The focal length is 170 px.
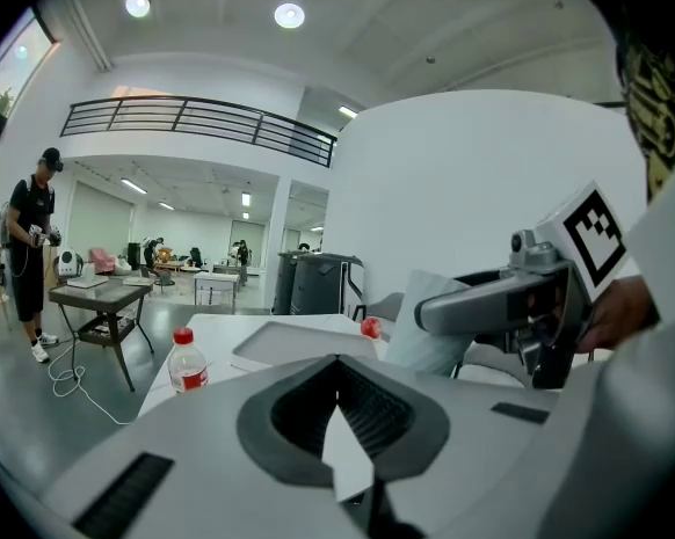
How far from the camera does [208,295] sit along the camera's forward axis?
8.677 feet

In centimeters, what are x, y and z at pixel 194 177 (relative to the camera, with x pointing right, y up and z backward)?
(-309.3, 199.5, -290.0)

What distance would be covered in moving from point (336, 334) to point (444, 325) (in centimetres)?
52.7

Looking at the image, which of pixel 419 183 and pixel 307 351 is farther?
pixel 419 183

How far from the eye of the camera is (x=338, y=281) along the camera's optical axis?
1643mm

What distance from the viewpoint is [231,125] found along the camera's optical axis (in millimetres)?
2310

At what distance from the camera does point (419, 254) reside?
1.483 m

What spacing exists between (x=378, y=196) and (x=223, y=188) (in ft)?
12.315

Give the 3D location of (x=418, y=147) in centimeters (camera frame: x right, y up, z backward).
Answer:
(85.0, 128.0, -153.6)

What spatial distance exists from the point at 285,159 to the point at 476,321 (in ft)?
11.314

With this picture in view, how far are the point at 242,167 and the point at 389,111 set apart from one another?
2.395 meters

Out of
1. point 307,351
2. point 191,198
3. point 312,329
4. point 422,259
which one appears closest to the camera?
point 307,351

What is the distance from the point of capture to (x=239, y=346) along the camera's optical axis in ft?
1.327

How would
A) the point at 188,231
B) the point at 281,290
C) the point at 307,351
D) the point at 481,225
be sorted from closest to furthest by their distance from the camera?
1. the point at 307,351
2. the point at 481,225
3. the point at 281,290
4. the point at 188,231

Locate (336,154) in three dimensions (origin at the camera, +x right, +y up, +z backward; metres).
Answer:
(-0.005, 2.247, -3.068)

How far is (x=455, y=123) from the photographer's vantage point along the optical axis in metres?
1.163

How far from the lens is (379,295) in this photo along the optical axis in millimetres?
1835

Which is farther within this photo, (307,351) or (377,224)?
(377,224)

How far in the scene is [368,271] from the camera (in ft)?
6.653

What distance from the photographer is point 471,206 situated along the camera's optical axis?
1.104 meters

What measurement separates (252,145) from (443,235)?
3185 millimetres

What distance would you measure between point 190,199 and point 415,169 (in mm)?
6030

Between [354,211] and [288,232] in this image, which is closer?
[354,211]
